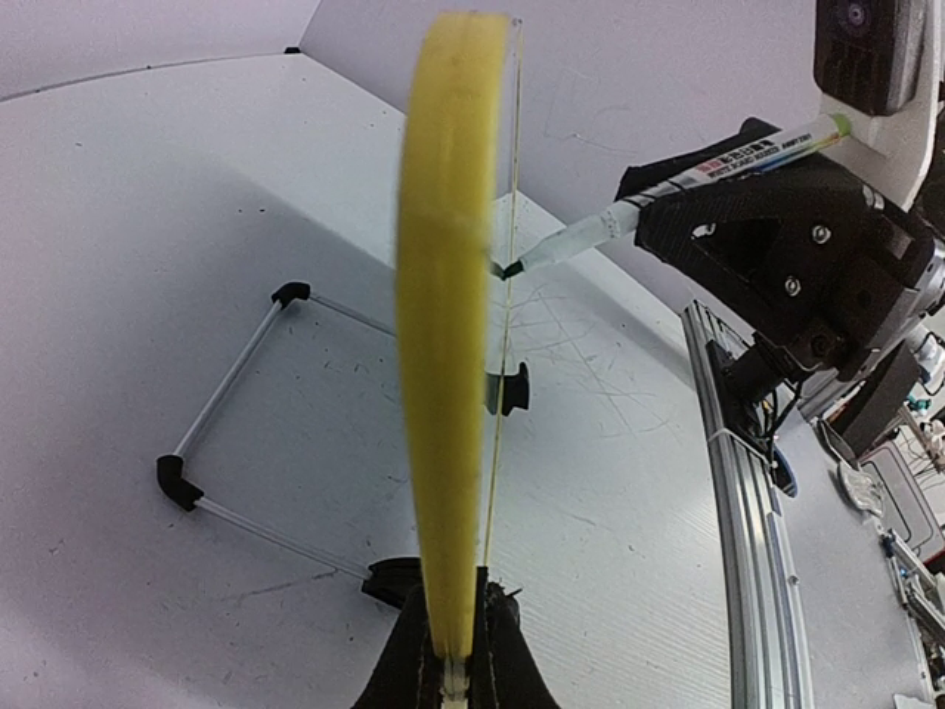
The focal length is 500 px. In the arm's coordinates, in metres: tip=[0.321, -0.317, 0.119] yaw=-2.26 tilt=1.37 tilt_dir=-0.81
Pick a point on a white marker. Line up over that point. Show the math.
White marker: pixel (765, 154)
Where the gripper would land: (309, 688)
Offset right in the picture ~ 0.052 m
Offset up in the picture ~ 0.099 m
Picture right, in the arm's axes = (cos(yaw), sin(yaw)) = (cos(-2.26), sin(-2.26)) = (-0.636, -0.772)
Picture up, in the arm's axes = (-sin(yaw), cos(yaw)) = (0.772, -0.636)
Move = offset right * picture right + offset up * picture up = 0.052 * (-0.636, -0.772) + 0.099 * (0.772, -0.636) = (0.043, -0.103) m
New position = tip + move = (0.321, -0.317) + (0.043, -0.103) = (0.364, -0.420) m
Distance to move = sqrt(0.043**2 + (-0.103)**2) = 0.112 m
Already lined up (within 0.02 m)? 0.112 >= 0.02, so no
